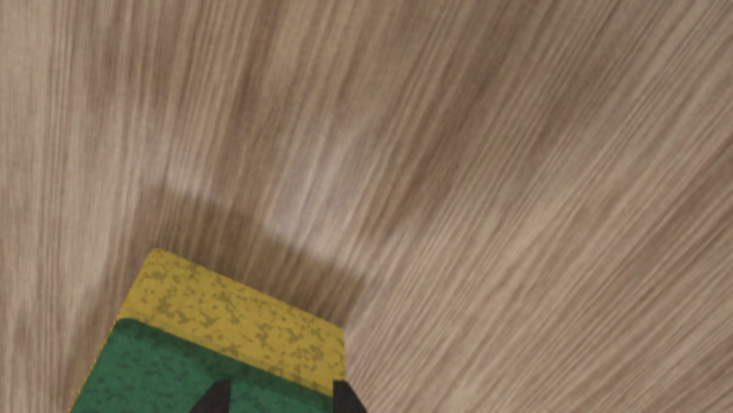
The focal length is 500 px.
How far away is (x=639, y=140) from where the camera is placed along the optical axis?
5.82 inches

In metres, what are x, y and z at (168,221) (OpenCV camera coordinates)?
(-0.062, 0.005, 0.150)

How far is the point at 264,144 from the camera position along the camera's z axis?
139mm

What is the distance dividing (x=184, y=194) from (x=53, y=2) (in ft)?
0.192

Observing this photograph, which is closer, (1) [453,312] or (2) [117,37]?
(2) [117,37]

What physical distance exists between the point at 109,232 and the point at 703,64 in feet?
0.563

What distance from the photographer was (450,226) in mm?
159

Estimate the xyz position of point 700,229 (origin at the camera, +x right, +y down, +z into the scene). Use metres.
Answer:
(0.102, 0.008, 0.166)

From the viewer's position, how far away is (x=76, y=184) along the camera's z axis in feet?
0.463

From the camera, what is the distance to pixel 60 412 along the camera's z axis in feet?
0.641

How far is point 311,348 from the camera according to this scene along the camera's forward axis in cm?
15.9

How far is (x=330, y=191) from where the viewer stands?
0.149 meters

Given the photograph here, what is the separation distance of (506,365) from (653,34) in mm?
121

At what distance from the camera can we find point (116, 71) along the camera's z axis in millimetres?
125

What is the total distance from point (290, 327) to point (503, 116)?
91mm
